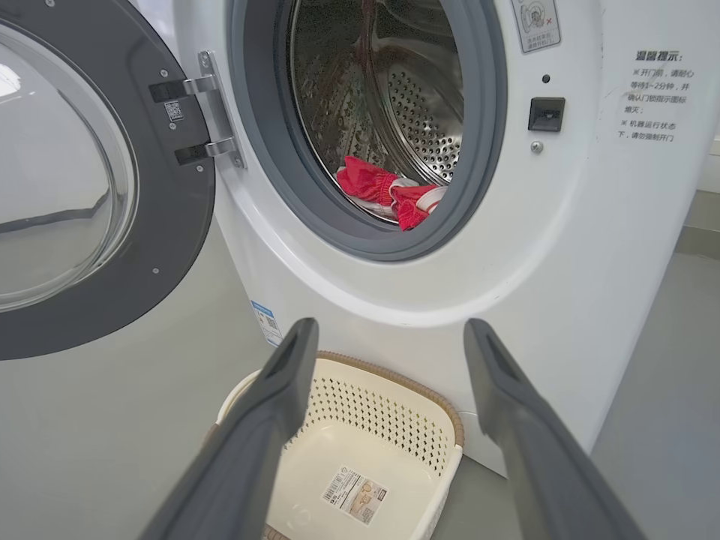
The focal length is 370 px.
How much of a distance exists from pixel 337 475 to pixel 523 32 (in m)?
0.519

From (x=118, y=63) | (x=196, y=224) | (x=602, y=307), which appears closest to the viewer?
(x=602, y=307)

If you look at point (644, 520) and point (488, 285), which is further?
point (644, 520)

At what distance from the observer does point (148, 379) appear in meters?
0.693

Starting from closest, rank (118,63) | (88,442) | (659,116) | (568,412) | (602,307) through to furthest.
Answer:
(659,116) → (602,307) → (568,412) → (118,63) → (88,442)

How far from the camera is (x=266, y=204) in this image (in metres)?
0.496

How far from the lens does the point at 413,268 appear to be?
37.9 centimetres

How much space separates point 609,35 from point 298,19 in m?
0.332

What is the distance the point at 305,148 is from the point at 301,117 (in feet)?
0.128

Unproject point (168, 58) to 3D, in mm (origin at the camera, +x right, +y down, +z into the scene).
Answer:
(-207, -230, 398)

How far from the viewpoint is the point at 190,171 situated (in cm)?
45.0

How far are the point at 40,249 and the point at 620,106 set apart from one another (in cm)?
54.2

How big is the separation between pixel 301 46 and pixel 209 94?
0.122 metres

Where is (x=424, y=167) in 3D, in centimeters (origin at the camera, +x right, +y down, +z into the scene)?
(10.9, -17.3, 61.0)

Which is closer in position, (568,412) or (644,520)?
(568,412)

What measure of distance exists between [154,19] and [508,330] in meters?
0.481

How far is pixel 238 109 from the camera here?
43.1cm

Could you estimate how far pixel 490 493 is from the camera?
440mm

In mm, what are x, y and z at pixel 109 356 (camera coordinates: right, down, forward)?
(-514, 177, 766)

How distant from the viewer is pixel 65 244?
41.6cm

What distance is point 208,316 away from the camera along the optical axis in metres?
0.841

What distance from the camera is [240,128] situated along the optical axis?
1.483 ft

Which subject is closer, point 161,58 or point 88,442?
point 161,58
